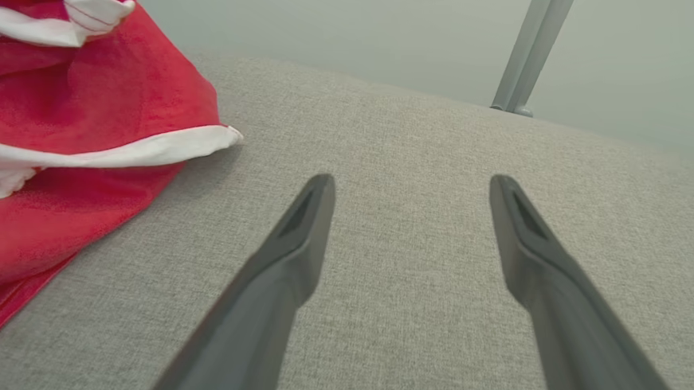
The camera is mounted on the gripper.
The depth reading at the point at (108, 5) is 16.8 cm.
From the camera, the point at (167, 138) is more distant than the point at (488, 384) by 3.3 cm.
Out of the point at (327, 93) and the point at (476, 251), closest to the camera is the point at (476, 251).
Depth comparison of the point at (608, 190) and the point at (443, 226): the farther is the point at (608, 190).
